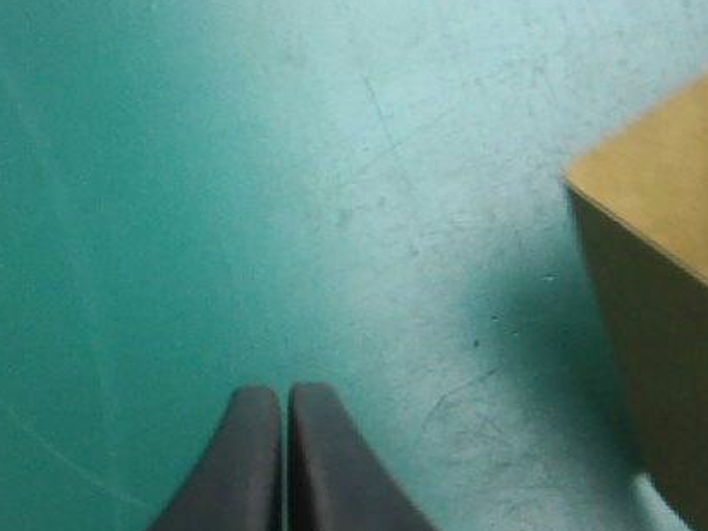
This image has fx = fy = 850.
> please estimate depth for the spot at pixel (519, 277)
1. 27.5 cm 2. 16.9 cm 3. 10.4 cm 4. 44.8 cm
1.
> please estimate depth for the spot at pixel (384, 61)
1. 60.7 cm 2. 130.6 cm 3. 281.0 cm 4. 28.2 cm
4.
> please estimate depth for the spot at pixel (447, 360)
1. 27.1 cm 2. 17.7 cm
1.
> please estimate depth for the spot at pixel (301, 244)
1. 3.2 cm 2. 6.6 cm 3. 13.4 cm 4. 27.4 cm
4.
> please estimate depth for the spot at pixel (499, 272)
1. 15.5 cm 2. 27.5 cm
2.
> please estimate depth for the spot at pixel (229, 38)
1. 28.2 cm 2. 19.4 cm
1.
